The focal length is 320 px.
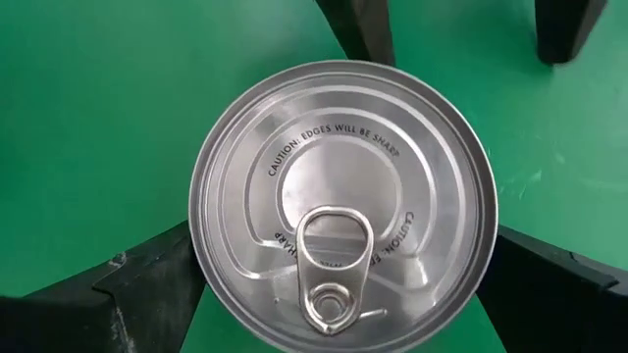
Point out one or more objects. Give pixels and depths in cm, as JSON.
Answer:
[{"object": "teal-sided tuna can", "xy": [343, 186], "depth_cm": 9.4}]

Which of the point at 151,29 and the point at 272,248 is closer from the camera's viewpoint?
the point at 272,248

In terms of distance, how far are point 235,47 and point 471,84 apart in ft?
0.374

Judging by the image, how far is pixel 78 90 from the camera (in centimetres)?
15.7

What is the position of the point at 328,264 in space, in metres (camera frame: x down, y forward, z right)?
(0.024, 0.089, 0.004)

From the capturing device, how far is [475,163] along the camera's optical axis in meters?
0.088

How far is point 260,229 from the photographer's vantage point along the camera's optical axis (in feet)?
0.306

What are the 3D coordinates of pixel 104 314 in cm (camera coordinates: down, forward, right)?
(2.4, 5.6, -3.7)

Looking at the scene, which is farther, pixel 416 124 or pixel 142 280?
pixel 416 124

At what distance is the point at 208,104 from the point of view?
15.2 centimetres

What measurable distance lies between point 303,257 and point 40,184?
0.133 metres

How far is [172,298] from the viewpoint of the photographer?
77 millimetres

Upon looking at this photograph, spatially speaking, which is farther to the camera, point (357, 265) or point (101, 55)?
point (101, 55)

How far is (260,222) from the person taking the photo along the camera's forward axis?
0.094 metres

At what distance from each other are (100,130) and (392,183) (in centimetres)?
13.8

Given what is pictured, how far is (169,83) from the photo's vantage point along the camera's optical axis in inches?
6.17

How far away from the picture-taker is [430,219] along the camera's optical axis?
0.089 metres
